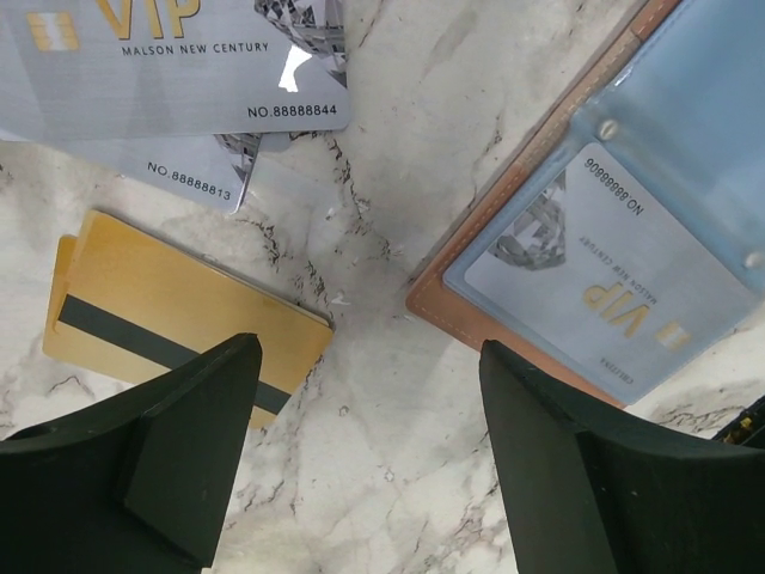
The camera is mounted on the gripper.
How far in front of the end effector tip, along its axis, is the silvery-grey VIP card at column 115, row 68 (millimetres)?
44 millimetres.
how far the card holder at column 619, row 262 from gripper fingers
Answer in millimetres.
84 millimetres.
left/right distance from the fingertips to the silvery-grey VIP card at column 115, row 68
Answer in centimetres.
6.6 centimetres left.
